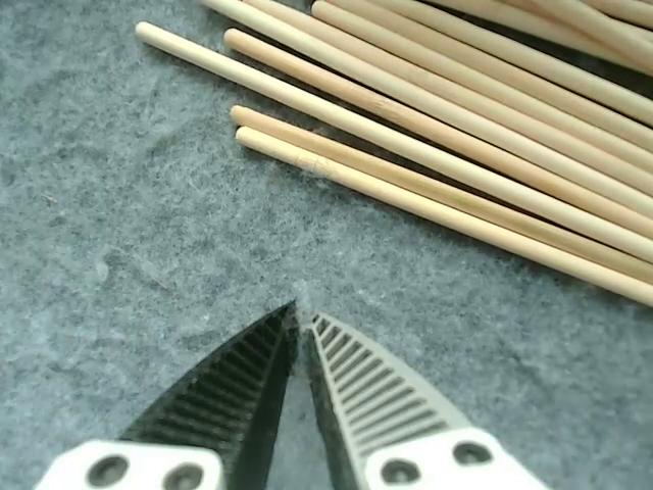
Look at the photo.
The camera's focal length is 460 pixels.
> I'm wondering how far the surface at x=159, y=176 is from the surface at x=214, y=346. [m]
Roughly 0.056 metres in a straight line.
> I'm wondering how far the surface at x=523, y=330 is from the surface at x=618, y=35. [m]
Roughly 0.088 metres in a straight line.
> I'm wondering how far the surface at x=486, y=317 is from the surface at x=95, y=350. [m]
Roughly 0.117 metres in a straight line.
